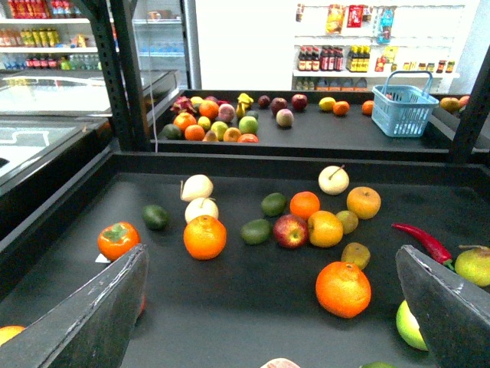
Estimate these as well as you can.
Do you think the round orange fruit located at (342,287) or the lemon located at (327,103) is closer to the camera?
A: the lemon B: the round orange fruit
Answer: B
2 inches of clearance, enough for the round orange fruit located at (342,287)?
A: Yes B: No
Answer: B
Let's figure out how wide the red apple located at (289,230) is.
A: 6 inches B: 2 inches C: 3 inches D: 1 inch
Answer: C
